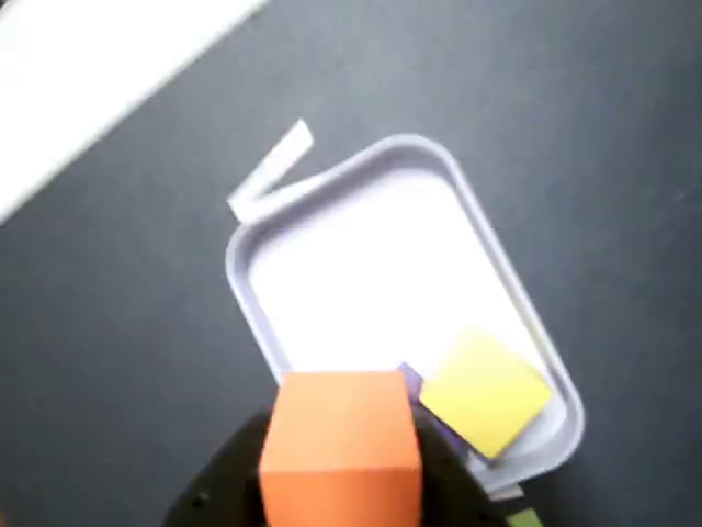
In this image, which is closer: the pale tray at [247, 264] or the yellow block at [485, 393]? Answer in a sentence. For the pale tray at [247, 264] versus the yellow block at [485, 393], closer to the camera is the yellow block.
